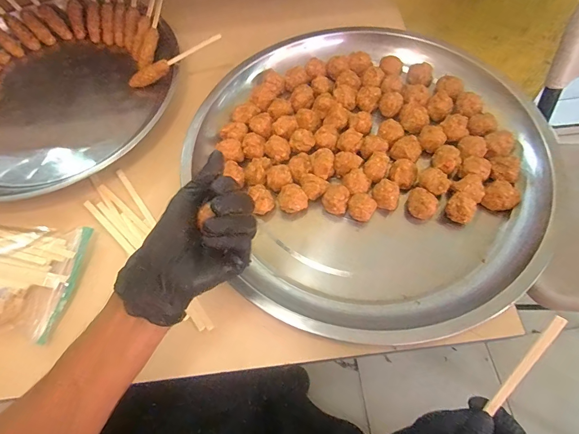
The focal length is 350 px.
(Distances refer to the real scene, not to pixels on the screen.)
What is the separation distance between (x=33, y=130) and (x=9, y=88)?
4.27 inches

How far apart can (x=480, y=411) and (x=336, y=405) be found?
0.805m

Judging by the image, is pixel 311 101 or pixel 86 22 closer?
pixel 311 101

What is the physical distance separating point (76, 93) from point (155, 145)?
0.197 m

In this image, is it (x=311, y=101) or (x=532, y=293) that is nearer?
(x=311, y=101)

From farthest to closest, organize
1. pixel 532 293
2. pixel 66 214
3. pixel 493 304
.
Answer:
pixel 532 293, pixel 66 214, pixel 493 304

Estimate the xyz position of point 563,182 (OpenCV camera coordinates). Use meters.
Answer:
(0.685, -0.087, 0.868)

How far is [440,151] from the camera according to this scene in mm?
466

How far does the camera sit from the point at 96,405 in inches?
11.35

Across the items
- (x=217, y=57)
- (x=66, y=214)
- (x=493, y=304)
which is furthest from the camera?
(x=217, y=57)

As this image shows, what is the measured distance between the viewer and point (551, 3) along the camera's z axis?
0.888m

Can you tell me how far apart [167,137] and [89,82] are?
20.1 centimetres

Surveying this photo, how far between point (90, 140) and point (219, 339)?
0.385 meters

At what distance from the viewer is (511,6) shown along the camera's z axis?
89.6cm

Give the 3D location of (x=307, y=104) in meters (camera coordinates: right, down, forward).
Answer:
(0.027, -0.172, 0.532)

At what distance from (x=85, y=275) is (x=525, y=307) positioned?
1.125 metres

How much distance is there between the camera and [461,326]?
36.3 cm

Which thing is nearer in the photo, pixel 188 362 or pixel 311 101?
pixel 188 362

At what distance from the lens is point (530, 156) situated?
0.458m

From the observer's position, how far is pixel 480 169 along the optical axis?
0.450 meters

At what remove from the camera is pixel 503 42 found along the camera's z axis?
3.212 ft

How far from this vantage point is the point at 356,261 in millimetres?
713

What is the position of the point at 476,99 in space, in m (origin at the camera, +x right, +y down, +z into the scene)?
(0.269, -0.170, 0.500)
